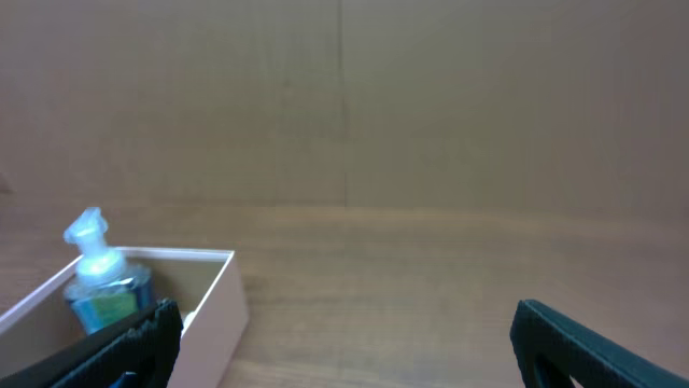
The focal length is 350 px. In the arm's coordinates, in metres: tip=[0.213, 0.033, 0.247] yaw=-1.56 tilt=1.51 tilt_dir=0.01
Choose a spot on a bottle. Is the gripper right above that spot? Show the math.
Bottle: pixel (109, 292)
Going straight down, the gripper lands: below the image
Offset right in the image ≈ -0.254 m
Offset up in the image ≈ 0.199 m
Image right, in the arm's axes = (cos(yaw), sin(yaw)) = (cos(-1.56), sin(-1.56)) = (0.011, -1.000)
Image up, in the arm's axes = (-sin(yaw), cos(yaw)) = (1.000, 0.011)
Move = offset right × image right + offset up × image up = -0.254 × (0.011, -1.000) + 0.199 × (1.000, 0.011) = (0.196, 0.256) m
Goal = tip + move = (0.213, 0.033) + (0.196, 0.256) = (0.409, 0.289) m
Length of the move = √(0.196² + 0.256²) = 0.322 m
Lined up (within 0.02 m)? 0.322 ≥ 0.02, so no
